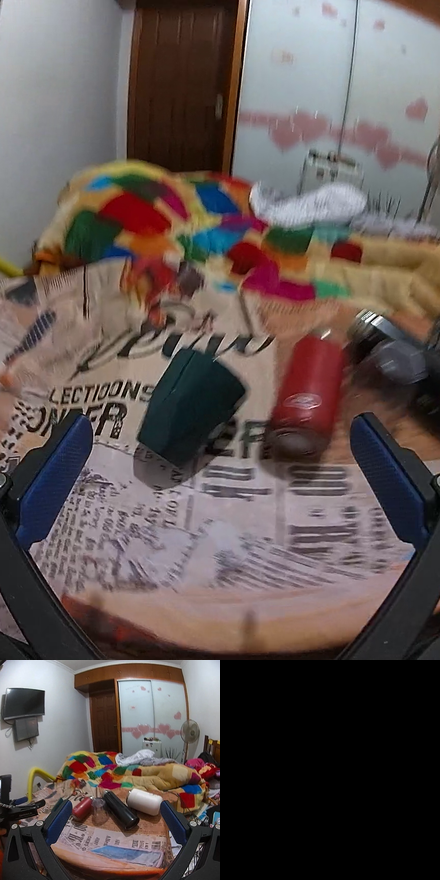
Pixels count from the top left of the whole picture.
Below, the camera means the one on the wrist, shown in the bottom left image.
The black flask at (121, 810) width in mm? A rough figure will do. 60
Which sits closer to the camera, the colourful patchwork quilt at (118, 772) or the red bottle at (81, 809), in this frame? red bottle
